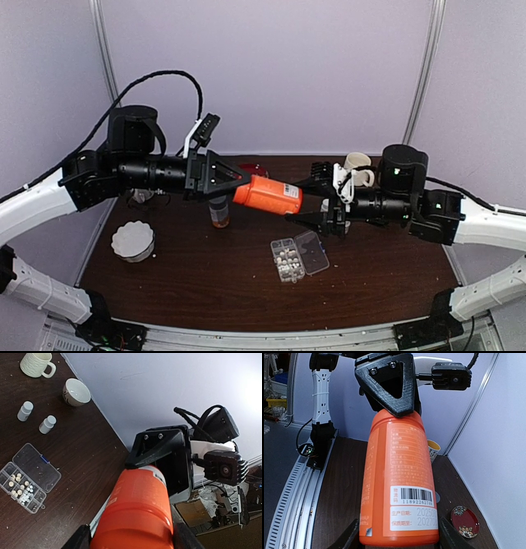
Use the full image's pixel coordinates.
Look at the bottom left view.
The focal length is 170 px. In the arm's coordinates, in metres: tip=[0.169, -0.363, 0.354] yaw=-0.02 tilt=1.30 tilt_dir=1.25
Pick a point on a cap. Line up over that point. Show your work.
Cap: at (132, 540)
Spot straight below the gripper: (131, 533)
Gap right in the picture ≈ -0.012 m
Gap up in the picture ≈ -0.008 m
Picture right, in the arm's axes = (cos(yaw), sin(yaw)) = (cos(-0.02), sin(-0.02)) = (1.000, -0.020)
Picture up, in the arm's axes = (-sin(yaw), cos(yaw)) = (0.020, 1.000)
Move = gap right * picture right + gap up * picture up = -0.012 * (1.000, -0.020) + (-0.008) * (0.020, 1.000) = (-0.012, -0.008) m
Goal = tip + move = (0.169, -0.363) + (-0.012, -0.008) = (0.157, -0.371) m
Distance to move = sqrt((-0.012)^2 + (-0.008)^2) = 0.014 m
Lined up to begin with (within 0.02 m)? 0.014 < 0.02, so yes
